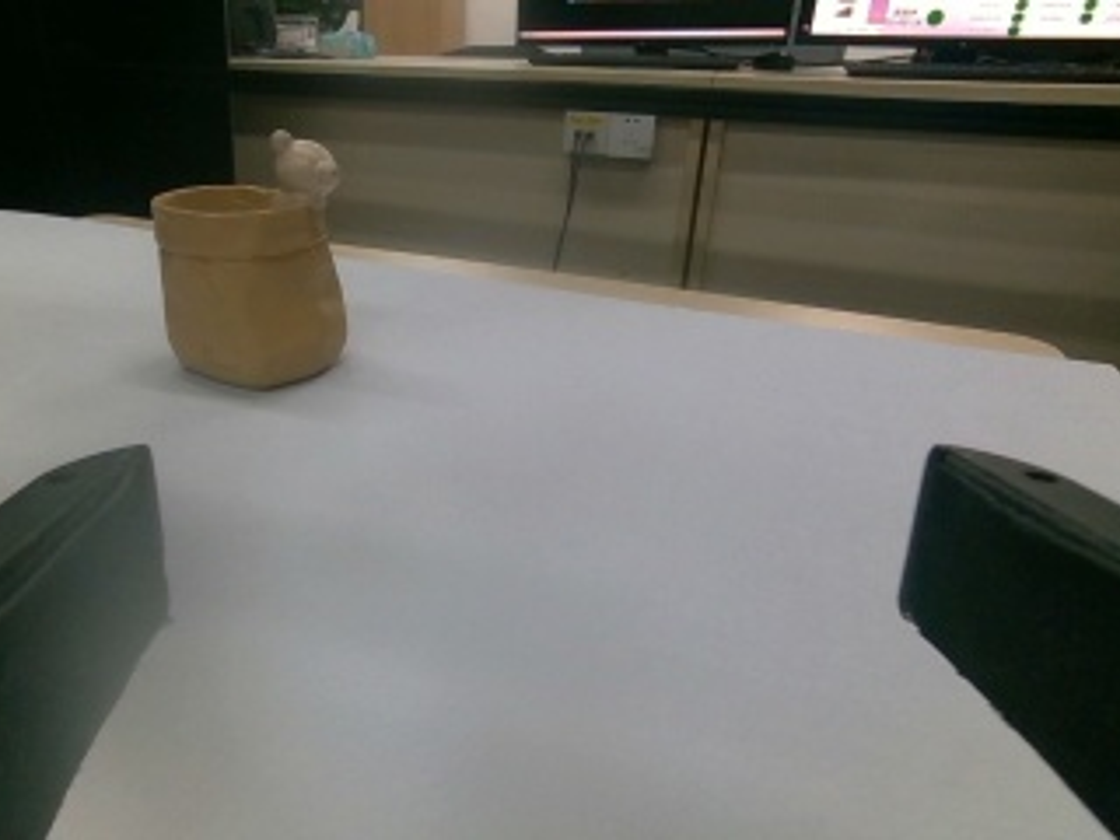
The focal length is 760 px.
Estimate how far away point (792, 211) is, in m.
1.403
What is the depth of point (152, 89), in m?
1.210
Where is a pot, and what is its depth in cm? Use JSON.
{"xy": [250, 281], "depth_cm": 32.0}
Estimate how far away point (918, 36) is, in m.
1.438
